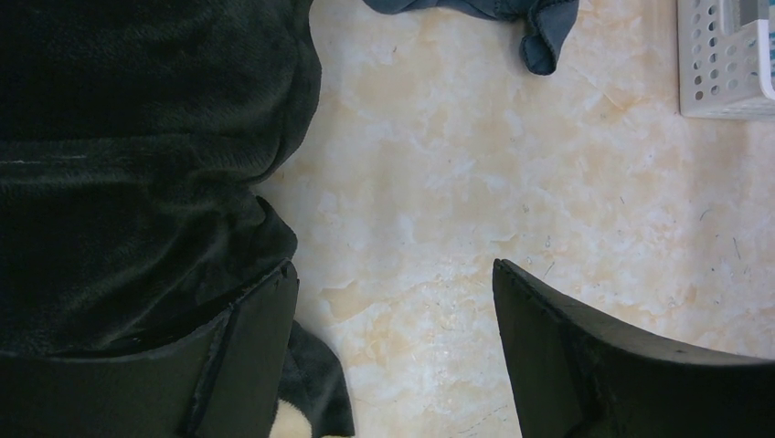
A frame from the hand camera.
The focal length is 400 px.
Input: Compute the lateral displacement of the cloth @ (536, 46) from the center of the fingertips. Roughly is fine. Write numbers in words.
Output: right: twelve centimetres
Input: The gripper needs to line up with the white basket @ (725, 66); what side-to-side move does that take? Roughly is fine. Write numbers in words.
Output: right: twenty-nine centimetres
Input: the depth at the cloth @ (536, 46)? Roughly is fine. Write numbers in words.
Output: thirty-three centimetres
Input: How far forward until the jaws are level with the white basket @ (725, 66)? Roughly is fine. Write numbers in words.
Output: twenty-four centimetres
